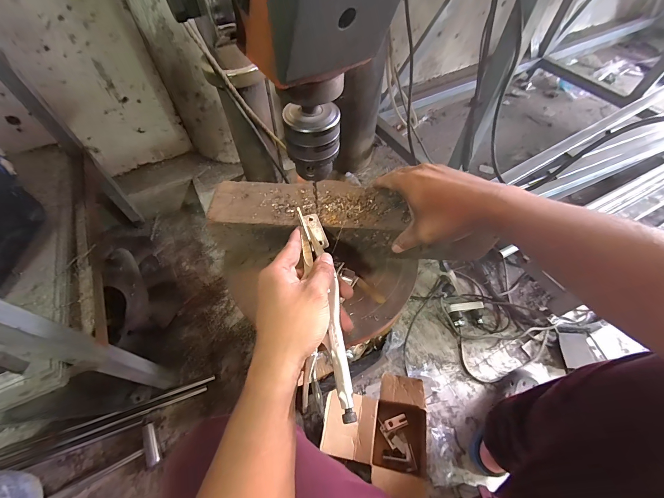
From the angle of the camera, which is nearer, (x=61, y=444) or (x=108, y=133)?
(x=61, y=444)

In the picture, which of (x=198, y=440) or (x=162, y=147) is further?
(x=162, y=147)

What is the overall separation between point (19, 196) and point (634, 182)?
2.00 meters

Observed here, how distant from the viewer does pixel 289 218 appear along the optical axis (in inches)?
15.97

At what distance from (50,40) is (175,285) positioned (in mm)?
747

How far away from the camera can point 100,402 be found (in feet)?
2.58

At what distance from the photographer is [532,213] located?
28.9 centimetres

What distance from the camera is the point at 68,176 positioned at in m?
0.79

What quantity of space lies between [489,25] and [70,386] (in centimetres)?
138.8

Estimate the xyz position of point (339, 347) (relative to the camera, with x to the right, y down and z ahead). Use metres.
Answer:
(0.008, 0.101, 0.297)

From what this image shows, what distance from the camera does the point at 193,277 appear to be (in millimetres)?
1034

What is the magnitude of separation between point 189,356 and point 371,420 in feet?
1.87

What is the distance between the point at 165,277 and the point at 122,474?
21.27 inches

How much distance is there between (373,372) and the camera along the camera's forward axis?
88.0 centimetres

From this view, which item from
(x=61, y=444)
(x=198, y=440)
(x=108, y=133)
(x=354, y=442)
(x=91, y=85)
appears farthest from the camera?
(x=108, y=133)

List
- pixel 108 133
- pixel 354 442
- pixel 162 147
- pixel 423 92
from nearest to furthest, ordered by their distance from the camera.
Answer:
pixel 354 442, pixel 108 133, pixel 162 147, pixel 423 92

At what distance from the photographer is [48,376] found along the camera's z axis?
1.665ft

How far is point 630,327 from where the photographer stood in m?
0.27

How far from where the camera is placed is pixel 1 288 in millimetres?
574

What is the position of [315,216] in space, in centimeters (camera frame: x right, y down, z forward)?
(-2.3, -4.6, 40.4)

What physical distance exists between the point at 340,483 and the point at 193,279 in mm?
843

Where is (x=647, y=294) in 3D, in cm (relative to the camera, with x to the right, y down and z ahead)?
(27.6, 4.0, 25.2)

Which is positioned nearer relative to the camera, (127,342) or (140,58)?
(127,342)
